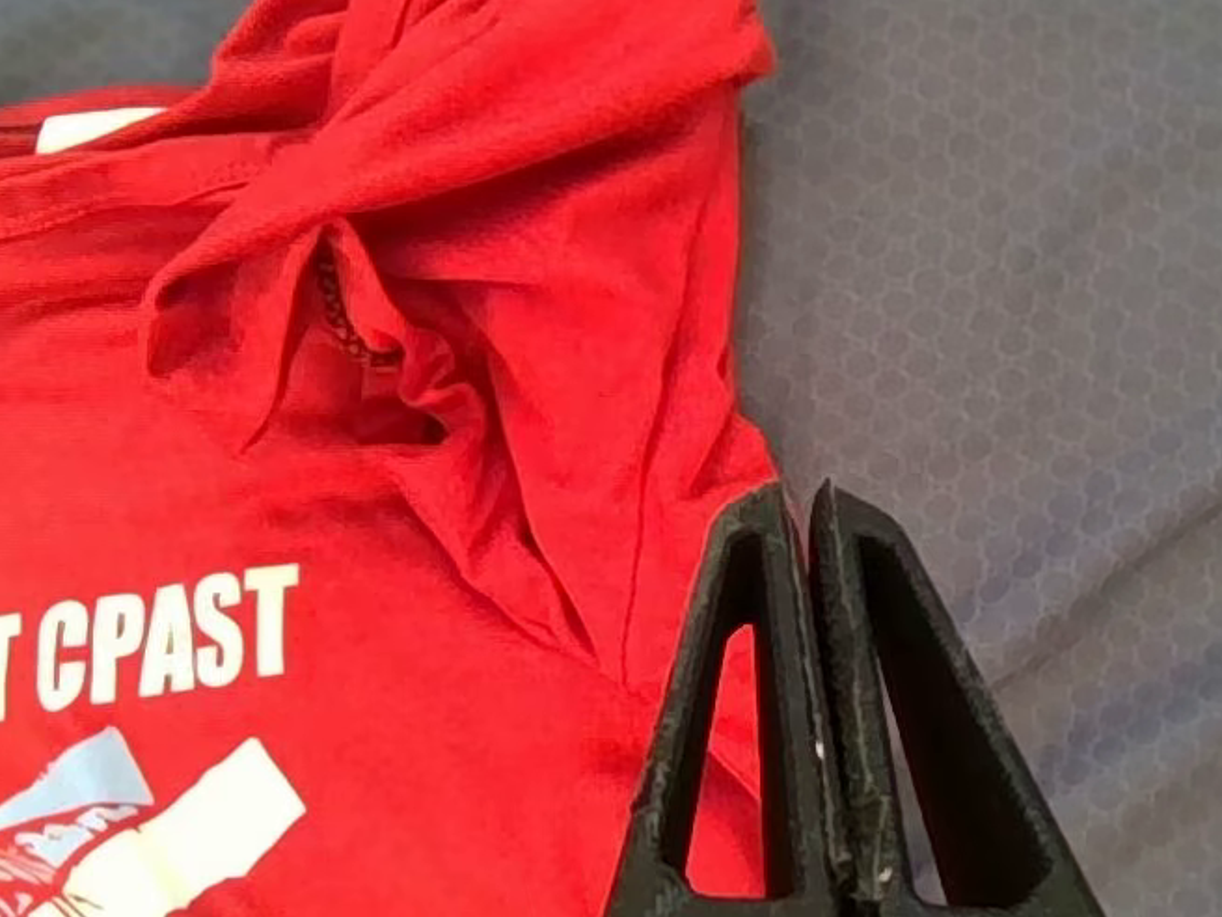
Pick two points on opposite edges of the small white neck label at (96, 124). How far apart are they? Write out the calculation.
Actual size ≈ 3.1 cm
Edges: (38, 137), (160, 110)
Size in the image = √((160 - 38)² + (137 - 110)²) = 125 px
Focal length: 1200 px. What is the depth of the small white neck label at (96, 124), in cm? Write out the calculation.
Depth = focal length · actual size / size in the image = 1200 · 3.1 / 125 = 29.8 cm
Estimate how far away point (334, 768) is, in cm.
26.5
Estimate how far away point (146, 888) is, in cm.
27.2
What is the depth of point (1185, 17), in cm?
26.0
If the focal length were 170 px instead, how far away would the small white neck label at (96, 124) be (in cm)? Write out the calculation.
Depth = focal length · actual size / size in the image = 170 · 3.1 / 125 = 4.2 cm
